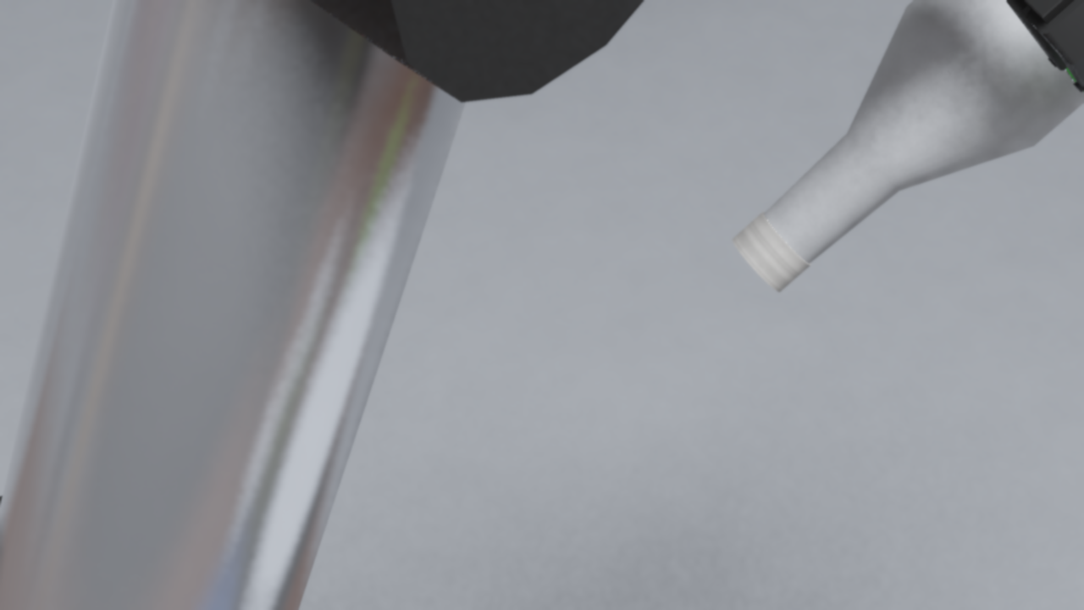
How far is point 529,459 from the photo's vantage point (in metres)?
1.823

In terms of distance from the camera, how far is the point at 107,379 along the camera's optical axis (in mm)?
377

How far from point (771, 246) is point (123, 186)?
0.408 meters

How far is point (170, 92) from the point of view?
34.8 centimetres

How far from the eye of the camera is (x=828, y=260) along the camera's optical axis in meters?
2.046

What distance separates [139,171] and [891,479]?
154.6 centimetres

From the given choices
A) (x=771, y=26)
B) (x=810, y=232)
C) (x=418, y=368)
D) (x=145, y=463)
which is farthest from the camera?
(x=771, y=26)

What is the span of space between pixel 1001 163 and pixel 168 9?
1944 mm

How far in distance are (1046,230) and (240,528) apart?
183.3 cm

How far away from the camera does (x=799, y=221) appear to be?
0.727 metres

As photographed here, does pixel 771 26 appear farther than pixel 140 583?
Yes

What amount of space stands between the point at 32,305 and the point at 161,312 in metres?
1.639

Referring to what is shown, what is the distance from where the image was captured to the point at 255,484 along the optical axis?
0.390m

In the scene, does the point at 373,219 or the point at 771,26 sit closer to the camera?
the point at 373,219

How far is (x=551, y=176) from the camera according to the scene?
2.122m

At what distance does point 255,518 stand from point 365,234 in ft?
0.241

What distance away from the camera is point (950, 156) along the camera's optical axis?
0.708 m

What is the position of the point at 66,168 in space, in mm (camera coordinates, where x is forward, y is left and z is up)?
(2091, 555, 160)

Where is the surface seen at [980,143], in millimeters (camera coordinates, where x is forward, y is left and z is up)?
(702, -172, 63)

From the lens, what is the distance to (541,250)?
203.5cm

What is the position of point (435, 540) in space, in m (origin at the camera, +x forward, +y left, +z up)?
(1.747, 0.104, -0.229)

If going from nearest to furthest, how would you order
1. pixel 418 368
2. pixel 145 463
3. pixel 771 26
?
pixel 145 463, pixel 418 368, pixel 771 26

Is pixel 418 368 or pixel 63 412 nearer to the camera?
pixel 63 412
